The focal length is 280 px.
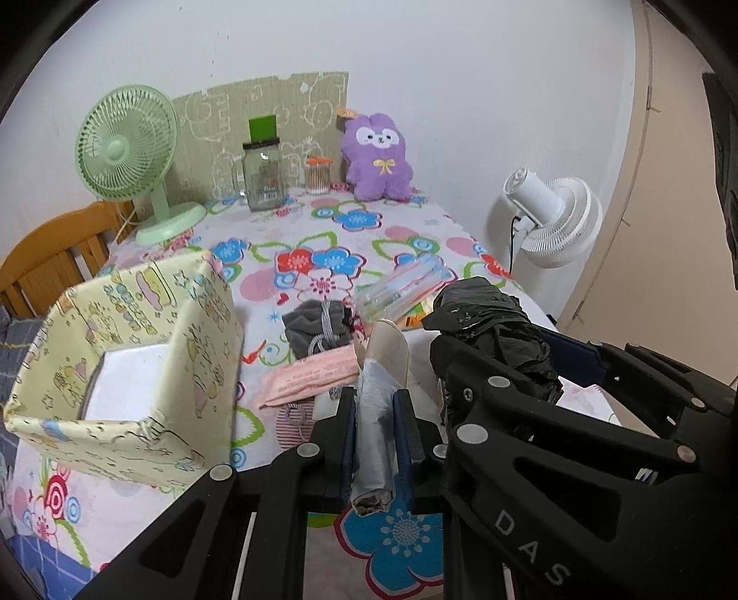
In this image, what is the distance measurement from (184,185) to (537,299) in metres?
1.376

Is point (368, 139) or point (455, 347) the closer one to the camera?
point (455, 347)

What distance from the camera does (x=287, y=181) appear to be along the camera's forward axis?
0.591m

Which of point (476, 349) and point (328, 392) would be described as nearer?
point (476, 349)

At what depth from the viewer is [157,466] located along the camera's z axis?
0.109 metres

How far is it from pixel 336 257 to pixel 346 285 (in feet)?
0.205

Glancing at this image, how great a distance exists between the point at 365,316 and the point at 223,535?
207 millimetres

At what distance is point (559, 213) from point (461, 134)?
324 mm

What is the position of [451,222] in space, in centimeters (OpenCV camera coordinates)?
(14.2, -18.0, 47.4)

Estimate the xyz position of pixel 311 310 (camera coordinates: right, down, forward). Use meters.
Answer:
(-0.052, -0.011, 0.239)

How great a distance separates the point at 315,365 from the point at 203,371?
0.083m

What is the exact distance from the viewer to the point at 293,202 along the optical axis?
521mm

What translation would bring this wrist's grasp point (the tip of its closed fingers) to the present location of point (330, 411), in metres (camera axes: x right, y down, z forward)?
(-0.028, 0.025, 0.053)

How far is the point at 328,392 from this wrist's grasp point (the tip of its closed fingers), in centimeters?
6.9

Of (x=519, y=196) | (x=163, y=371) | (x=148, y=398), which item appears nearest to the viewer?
(x=163, y=371)

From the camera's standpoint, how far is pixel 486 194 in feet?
2.392

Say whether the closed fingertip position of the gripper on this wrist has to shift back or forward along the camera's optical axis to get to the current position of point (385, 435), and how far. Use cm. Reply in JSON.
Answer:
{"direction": "back", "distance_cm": 3.4}

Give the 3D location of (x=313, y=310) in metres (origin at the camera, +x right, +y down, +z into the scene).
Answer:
(-0.049, -0.011, 0.238)

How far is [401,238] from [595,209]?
53.9cm

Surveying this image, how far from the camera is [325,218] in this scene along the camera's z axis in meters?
0.460

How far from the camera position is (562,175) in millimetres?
716

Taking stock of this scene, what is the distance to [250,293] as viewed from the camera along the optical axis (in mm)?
308

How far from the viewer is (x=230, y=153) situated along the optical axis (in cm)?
50.2

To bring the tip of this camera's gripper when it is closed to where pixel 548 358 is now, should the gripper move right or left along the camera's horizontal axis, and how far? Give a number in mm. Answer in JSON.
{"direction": "right", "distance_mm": 72}

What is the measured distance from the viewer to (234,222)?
0.459 m

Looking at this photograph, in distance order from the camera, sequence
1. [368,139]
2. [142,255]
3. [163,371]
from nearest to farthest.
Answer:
[163,371]
[142,255]
[368,139]
